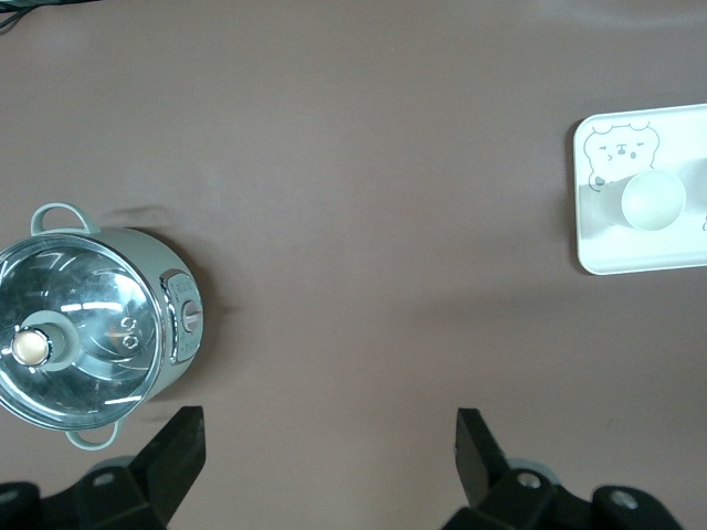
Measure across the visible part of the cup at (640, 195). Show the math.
Actual span: about 7.0 cm
Edges: (640, 172), (640, 230)
Span in pixels = 230 - 172 = 58 px
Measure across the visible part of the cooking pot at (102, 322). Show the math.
Actual span: about 26.8 cm
Edges: (37, 424), (135, 230)
Span in pixels = sqrt((135 - 37)^2 + (424 - 230)^2) = 217 px
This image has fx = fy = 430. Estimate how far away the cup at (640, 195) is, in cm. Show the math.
Distance from the camera = focal length * actual span / span in pixels = 430 * 7.0 / 58 = 51.9 cm
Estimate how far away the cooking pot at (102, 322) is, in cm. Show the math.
Distance from the camera = focal length * actual span / span in pixels = 430 * 26.8 / 217 = 53.1 cm
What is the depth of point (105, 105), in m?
0.609
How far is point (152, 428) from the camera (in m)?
0.662
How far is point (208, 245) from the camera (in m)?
0.628
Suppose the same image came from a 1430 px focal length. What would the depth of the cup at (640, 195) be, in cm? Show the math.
Distance from the camera = focal length * actual span / span in pixels = 1430 * 7.0 / 58 = 172.6 cm
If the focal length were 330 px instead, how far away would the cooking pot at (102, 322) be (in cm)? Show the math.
Distance from the camera = focal length * actual span / span in pixels = 330 * 26.8 / 217 = 40.8 cm
